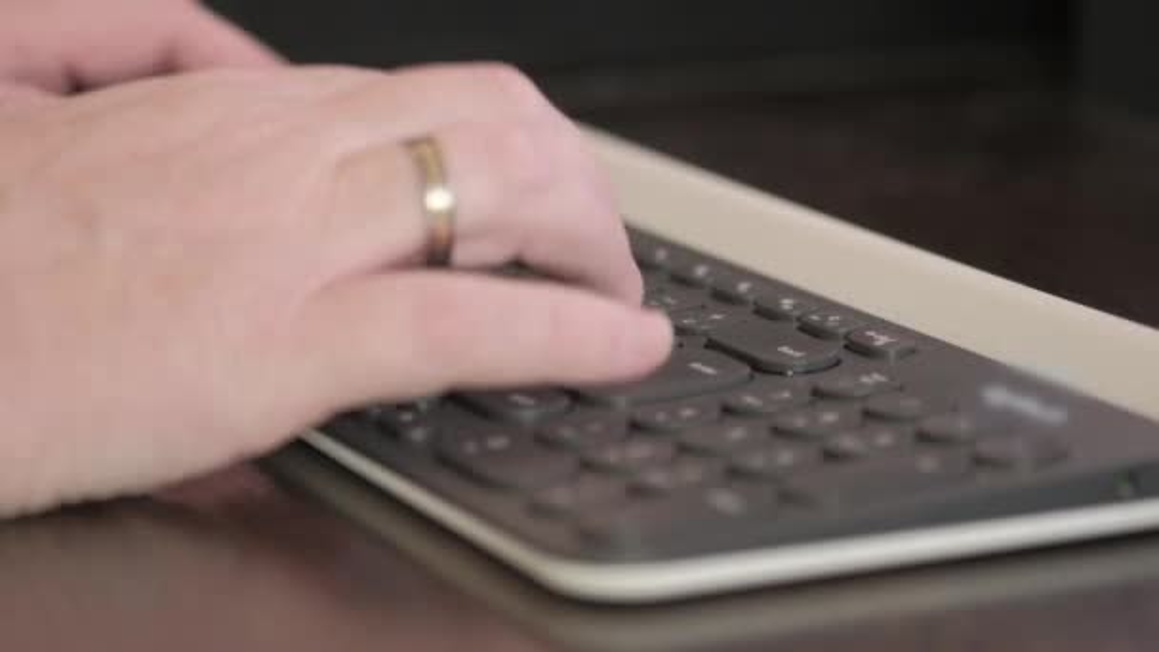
From the gold wedding ring at x=435, y=201 to pixel x=239, y=187 it is 3 cm.
The estimated depth of the gold wedding ring at x=435, y=201 from the camera is 51 cm.
Pixel x=208, y=246 appears at a camera distance of 51 cm.
The distance from the camera to pixel x=1142, y=561 is 48 cm.
In this image, the depth of pixel x=828, y=496 is roughly 46 cm.
In camera coordinates, pixel x=239, y=187 has a depth of 51 cm.
